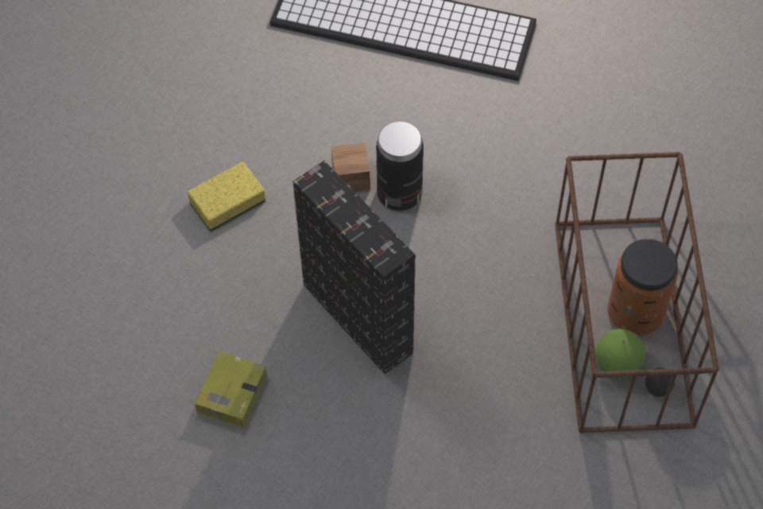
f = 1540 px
how far is the block at [352, 165] from the keyboard at [418, 30] in real life -> 0.32 m
how far is the sponge at [226, 196] from the box at [230, 389] in real life -> 0.33 m
how far is pixel [609, 361] from pixel [570, 375] in real life -> 0.07 m
how far is pixel [621, 312] from pixel [497, 62] in real life -> 0.52 m
